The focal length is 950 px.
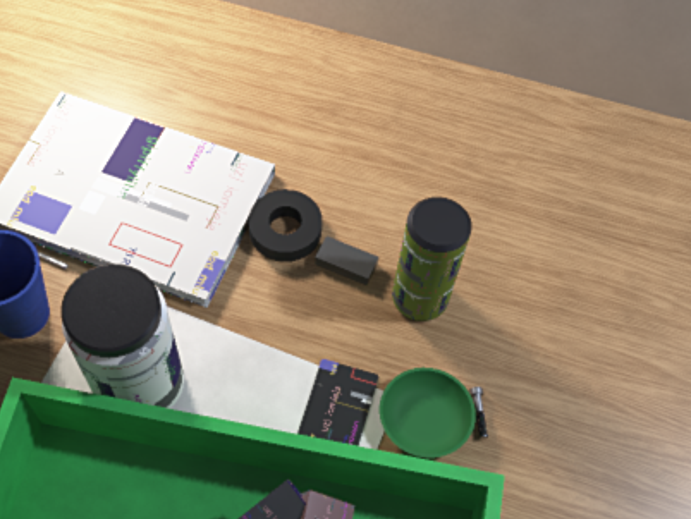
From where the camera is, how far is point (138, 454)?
797 mm

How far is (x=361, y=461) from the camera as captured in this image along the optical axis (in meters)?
0.732

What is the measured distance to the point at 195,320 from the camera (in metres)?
0.866

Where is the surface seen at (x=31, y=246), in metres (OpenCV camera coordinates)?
(-0.268, -0.011, 0.798)

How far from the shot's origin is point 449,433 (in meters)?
0.819

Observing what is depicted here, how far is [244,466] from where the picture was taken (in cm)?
79.7

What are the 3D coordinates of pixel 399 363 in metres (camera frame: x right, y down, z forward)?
(0.049, 0.094, 0.856)

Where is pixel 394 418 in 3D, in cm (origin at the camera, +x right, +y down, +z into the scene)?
(4.3, 13.9, 82.3)

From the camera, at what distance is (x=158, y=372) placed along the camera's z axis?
0.746 m

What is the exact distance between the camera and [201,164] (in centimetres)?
93.4

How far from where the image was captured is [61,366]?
2.745 ft

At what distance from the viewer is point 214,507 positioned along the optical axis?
0.777m

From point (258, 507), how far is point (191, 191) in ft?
1.142
